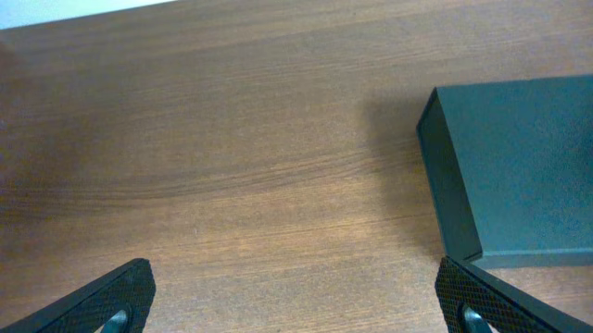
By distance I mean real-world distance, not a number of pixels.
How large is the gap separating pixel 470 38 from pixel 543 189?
0.298m

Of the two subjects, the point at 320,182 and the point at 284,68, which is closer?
the point at 320,182

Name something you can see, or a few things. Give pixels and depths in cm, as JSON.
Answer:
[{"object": "container", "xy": [519, 166], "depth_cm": 27.5}]

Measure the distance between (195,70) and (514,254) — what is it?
475mm

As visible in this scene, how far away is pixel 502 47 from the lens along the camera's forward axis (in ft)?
1.464

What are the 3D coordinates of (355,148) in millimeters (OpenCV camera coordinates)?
(76, -25, 394)

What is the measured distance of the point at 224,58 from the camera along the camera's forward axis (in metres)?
0.489

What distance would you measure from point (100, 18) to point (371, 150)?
0.568 m

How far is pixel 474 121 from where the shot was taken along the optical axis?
301 millimetres

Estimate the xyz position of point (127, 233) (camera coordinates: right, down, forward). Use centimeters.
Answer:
(-21.0, 8.2, 37.0)

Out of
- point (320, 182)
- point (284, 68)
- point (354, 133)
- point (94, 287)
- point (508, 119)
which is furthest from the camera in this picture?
point (284, 68)

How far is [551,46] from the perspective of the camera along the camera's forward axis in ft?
1.439

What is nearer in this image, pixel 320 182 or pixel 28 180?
pixel 320 182

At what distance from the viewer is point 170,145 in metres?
0.423

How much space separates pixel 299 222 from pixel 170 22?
0.443 metres

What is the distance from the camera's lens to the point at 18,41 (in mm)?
559

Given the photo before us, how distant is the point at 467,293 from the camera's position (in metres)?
0.079

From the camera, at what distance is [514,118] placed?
0.298 meters
